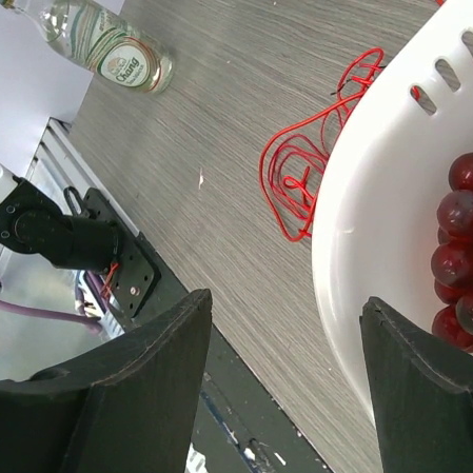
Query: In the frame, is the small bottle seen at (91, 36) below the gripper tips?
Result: No
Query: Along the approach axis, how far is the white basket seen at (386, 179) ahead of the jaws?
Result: ~46 millimeters
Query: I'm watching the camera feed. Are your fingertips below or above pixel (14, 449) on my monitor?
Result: Above
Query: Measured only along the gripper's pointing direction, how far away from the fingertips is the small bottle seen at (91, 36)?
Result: ~346 millimeters
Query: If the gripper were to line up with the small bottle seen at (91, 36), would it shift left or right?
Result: Left
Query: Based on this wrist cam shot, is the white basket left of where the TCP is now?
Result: No
